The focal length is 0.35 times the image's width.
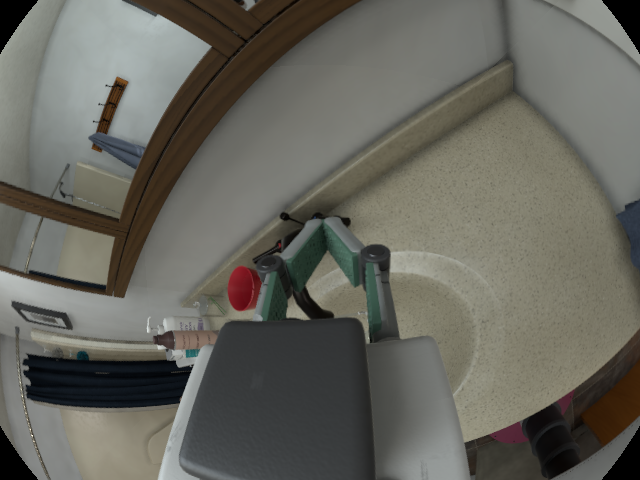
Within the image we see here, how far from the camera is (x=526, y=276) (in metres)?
0.250

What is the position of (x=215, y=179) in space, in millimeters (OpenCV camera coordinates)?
(-175, -101, 336)

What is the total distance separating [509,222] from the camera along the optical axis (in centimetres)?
28.3

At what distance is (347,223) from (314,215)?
0.268 ft

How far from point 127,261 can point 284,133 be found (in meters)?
0.429

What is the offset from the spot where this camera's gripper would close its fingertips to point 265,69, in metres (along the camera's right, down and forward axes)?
(-0.063, -0.182, 0.028)

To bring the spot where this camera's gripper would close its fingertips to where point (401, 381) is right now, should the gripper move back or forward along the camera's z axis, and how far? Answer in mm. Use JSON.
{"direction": "back", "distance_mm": 113}

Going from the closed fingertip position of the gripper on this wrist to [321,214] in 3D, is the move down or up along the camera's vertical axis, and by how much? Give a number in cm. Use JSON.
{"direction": "up", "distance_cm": 4.7}

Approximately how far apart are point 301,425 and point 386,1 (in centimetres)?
35.7

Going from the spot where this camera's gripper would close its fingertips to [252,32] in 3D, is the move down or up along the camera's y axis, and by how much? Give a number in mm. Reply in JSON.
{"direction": "up", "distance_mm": 202}

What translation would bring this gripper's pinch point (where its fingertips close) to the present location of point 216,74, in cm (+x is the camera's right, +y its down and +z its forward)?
(-11.8, -18.1, 2.1)

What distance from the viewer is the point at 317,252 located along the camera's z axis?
15.0cm

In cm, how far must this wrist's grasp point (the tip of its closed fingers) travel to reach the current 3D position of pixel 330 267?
32.3

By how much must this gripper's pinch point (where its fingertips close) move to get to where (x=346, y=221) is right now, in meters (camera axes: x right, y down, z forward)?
(0.040, -0.030, 0.211)

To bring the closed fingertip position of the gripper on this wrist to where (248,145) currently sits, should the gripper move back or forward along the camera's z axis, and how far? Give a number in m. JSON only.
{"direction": "forward", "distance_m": 0.146}

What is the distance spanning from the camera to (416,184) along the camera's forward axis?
40.0 centimetres

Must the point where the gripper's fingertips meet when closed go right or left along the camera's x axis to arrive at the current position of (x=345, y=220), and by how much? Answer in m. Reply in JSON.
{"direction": "right", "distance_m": 0.038}

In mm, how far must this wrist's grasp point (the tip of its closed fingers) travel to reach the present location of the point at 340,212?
340

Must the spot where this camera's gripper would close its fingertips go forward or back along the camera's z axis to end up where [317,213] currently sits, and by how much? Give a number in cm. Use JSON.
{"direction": "forward", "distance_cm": 26.6}

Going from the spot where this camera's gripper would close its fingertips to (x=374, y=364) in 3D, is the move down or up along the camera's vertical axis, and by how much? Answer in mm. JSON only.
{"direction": "down", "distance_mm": 34}
